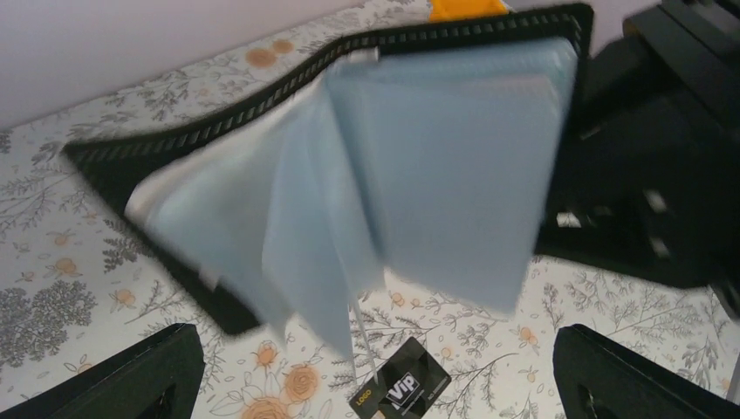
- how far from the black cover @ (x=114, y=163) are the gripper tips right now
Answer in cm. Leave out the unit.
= 8.4
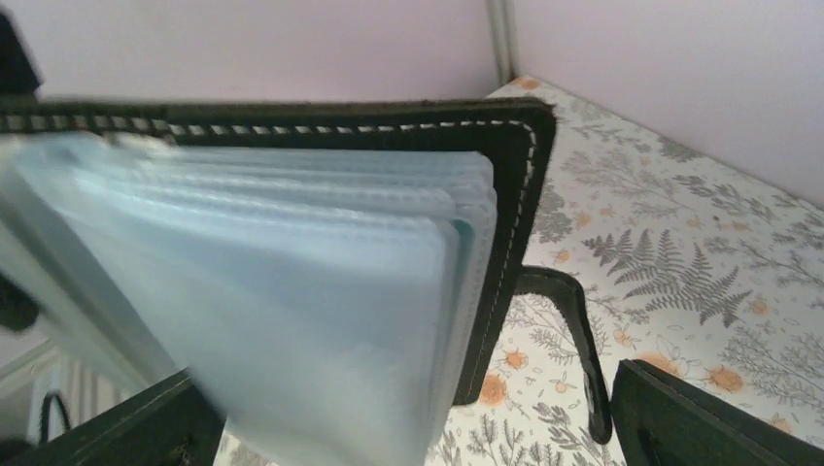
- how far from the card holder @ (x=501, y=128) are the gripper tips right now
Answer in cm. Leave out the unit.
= 6.1
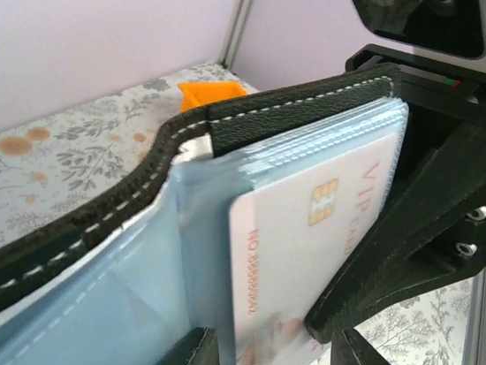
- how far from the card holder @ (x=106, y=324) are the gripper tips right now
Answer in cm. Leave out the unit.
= 4.5
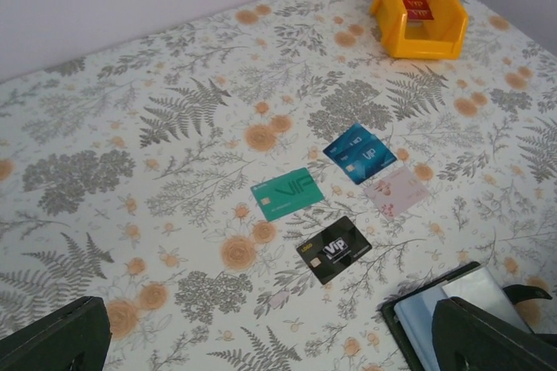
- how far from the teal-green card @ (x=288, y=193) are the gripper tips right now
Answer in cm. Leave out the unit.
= 36.6
